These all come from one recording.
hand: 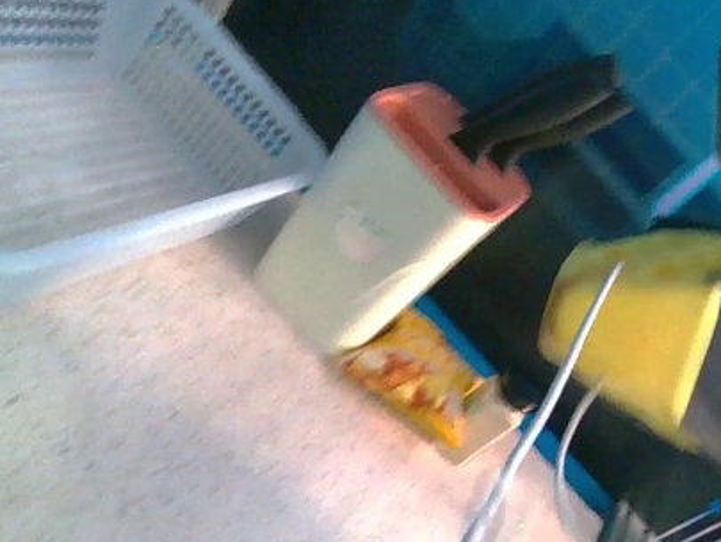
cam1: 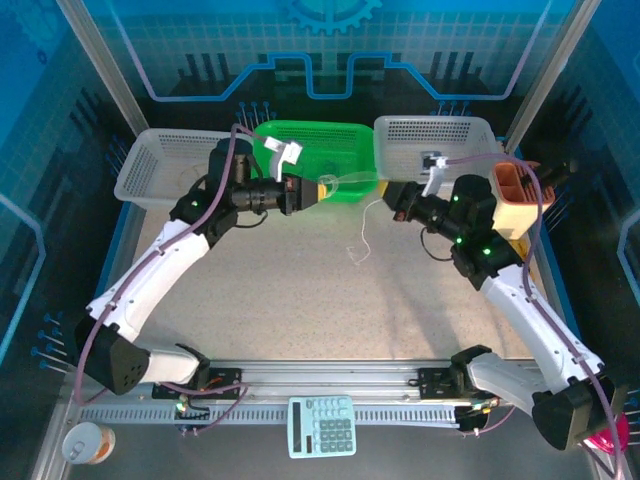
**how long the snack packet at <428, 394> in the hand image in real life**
14 cm

